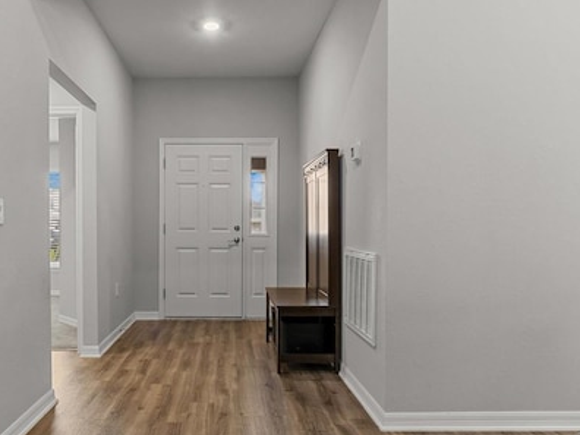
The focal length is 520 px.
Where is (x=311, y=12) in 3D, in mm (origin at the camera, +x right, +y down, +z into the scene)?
(151, -1618, 4263)

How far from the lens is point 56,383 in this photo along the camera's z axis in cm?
332

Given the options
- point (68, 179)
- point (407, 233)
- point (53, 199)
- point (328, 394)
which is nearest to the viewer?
point (407, 233)

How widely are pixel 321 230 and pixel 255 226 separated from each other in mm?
1908

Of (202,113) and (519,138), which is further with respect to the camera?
(202,113)

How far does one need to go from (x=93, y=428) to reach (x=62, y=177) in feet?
11.4

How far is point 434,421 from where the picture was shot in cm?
277

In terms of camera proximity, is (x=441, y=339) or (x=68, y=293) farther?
(x=68, y=293)

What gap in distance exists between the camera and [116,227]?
4.87 m

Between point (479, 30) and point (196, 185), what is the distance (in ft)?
12.1

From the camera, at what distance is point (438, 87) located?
2813 millimetres

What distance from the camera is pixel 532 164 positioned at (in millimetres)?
2864

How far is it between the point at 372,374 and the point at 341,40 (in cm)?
231

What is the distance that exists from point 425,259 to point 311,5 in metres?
2.34

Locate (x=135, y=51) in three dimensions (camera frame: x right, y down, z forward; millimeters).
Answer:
(-1482, -1584, 4910)

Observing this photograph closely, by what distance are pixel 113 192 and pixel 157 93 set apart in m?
1.58

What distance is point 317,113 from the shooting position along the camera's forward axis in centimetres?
483

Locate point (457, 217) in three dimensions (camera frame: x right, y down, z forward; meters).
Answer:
(0.84, 0.00, 2.81)

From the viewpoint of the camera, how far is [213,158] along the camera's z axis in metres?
5.90

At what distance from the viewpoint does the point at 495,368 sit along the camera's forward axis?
2.83m

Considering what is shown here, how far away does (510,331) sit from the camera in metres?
2.85

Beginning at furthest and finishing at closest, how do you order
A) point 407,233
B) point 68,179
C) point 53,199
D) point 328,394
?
point 53,199 → point 68,179 → point 328,394 → point 407,233

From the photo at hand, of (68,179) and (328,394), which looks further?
(68,179)
